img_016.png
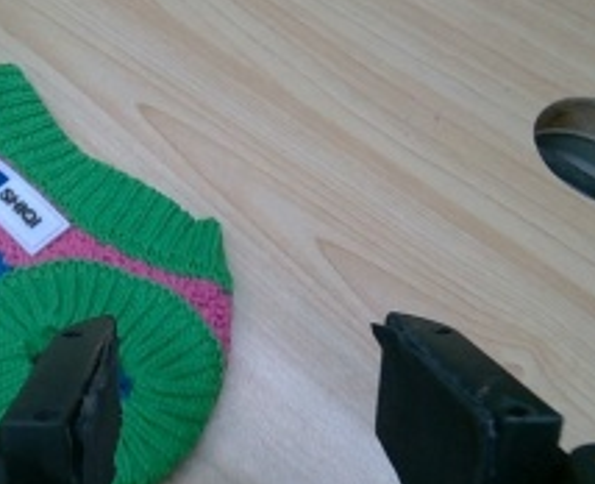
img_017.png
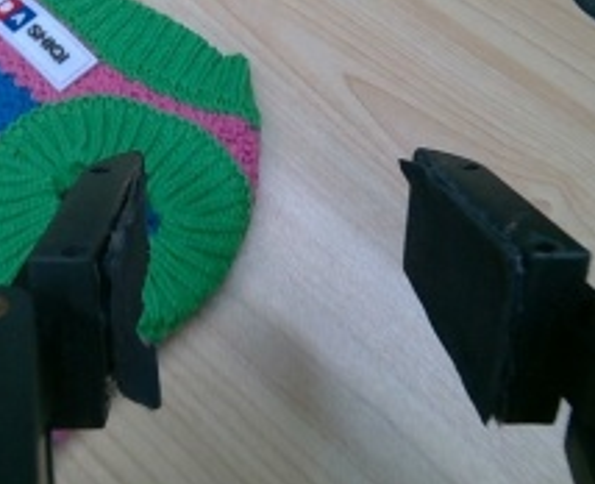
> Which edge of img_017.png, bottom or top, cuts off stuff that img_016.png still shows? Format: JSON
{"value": "top"}
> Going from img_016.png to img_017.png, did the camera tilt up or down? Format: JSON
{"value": "down"}
